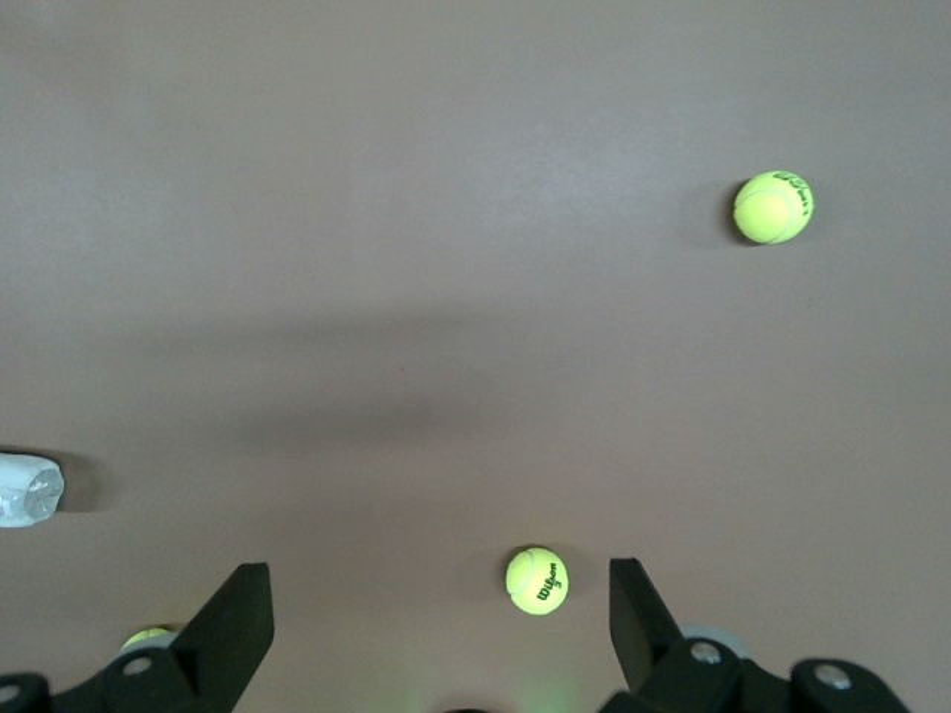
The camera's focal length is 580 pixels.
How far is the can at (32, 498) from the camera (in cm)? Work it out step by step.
Real span ~ 7.4 cm
Edge pixels: (32, 455), (32, 523)
Span in the image = 523 - 455 = 68 px
Distance from the camera = focal length * real span / span in the image = 580 * 7.4 / 68 = 63.1 cm
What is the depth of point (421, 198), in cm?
58.3
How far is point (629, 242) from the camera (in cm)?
58.7
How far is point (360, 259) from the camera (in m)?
0.60
